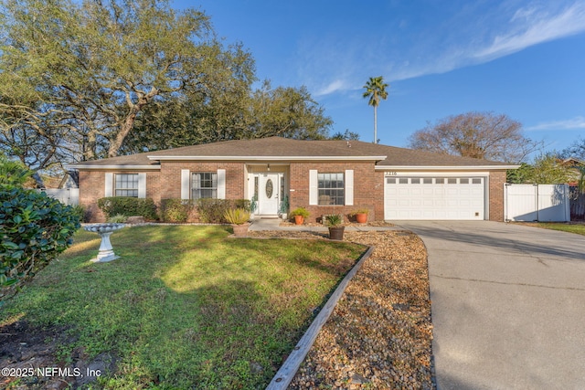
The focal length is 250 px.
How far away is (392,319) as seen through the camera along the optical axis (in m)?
2.89

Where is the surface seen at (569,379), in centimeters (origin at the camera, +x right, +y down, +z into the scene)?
(225, 150, 201)

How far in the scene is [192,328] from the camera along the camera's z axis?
2531 millimetres

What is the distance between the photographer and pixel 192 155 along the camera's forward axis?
1034cm

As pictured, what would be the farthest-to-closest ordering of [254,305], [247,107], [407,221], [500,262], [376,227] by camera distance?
[247,107] → [407,221] → [376,227] → [500,262] → [254,305]

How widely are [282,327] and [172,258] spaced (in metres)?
3.32

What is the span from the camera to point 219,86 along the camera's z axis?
16.7 meters

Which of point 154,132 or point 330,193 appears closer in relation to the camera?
point 330,193

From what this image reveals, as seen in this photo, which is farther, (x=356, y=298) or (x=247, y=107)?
(x=247, y=107)

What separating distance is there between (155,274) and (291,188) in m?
6.93

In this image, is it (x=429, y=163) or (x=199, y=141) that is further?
(x=199, y=141)

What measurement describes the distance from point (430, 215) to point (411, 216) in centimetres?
86

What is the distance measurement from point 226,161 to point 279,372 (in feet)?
31.1

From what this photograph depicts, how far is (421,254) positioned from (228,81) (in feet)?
52.5

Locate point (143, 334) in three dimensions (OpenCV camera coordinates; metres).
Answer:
(-1.45, 1.35, 2.40)

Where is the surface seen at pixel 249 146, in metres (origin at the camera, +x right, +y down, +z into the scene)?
(-2.03, -2.32, 11.84)

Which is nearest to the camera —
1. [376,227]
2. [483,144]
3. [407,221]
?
[376,227]

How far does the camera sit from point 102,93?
16.2 metres

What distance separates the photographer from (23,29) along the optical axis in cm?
1270

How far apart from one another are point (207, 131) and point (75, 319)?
17.6 metres

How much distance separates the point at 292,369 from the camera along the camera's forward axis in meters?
1.96

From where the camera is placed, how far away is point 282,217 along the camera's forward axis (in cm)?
1119

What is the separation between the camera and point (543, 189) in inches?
452
